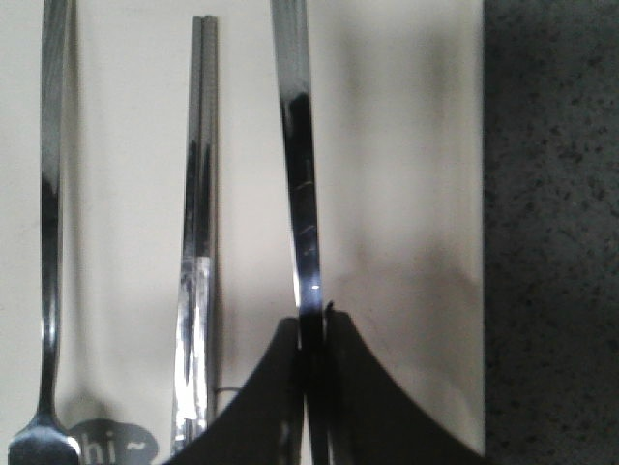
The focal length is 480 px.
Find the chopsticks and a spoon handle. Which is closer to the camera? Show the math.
Chopsticks: at (198, 194), depth ≈ 15.1 cm
Spoon handle: at (298, 144), depth ≈ 9.8 cm
Compare the depths: 9.8 < 15.1
Closer: spoon handle
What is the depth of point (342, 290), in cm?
14.7
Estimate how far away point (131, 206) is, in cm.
15.6
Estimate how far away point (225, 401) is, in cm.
15.1
